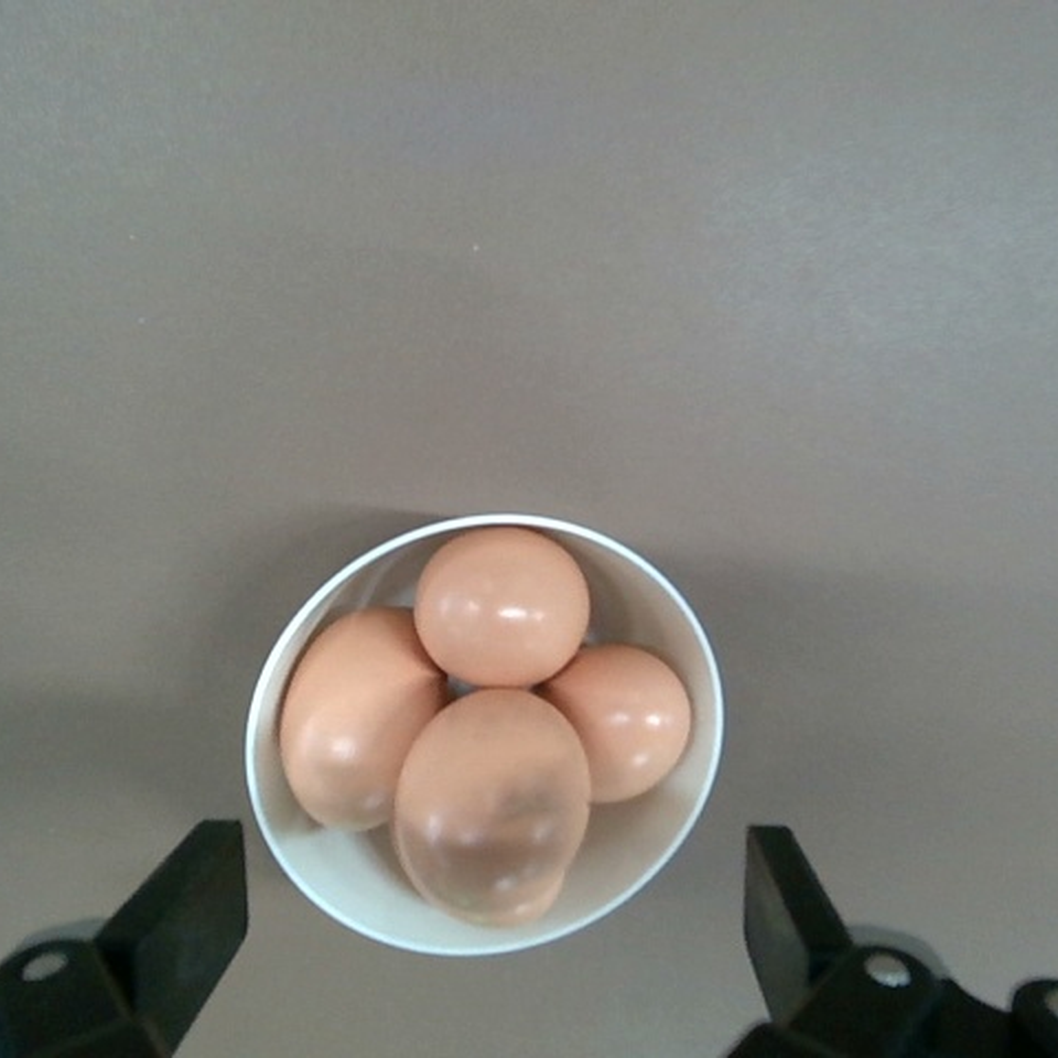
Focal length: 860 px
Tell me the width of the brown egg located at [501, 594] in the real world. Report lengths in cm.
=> 4.3 centimeters
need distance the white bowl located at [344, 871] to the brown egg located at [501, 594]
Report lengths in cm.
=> 8.5 centimeters
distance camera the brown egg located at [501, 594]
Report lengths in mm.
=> 202 millimeters
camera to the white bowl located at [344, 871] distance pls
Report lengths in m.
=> 0.218 meters
